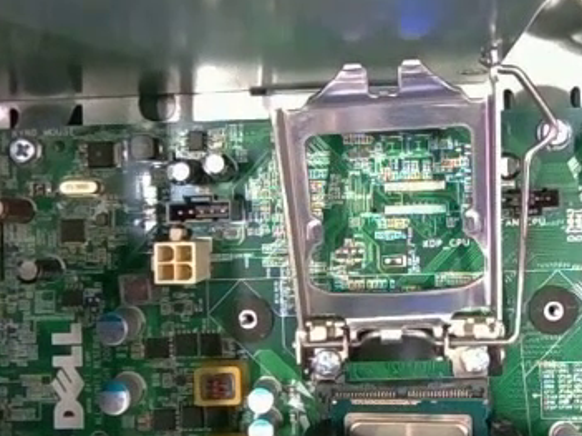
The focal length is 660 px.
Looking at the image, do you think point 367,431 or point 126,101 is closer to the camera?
point 367,431

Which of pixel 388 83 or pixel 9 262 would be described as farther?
pixel 9 262

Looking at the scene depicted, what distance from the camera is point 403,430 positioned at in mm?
153

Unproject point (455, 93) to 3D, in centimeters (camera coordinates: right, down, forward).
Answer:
(3.4, -2.6, 13.2)

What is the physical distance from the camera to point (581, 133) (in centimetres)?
15.3

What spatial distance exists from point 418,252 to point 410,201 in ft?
0.042

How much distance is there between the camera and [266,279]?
166mm

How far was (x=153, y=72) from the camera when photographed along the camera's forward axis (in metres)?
0.149

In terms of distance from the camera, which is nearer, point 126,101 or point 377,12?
point 377,12

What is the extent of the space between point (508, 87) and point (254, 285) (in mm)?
82

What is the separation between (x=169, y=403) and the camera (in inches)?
6.71

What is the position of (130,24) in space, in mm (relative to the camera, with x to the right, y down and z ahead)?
(-26, -32, 112)

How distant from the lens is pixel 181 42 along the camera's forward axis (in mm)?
123

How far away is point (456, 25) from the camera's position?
0.111 meters

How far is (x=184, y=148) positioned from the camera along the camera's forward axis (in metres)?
0.168

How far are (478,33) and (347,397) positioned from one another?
89 millimetres

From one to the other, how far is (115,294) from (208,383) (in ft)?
0.110

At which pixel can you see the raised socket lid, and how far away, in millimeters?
(383, 111), 137 millimeters
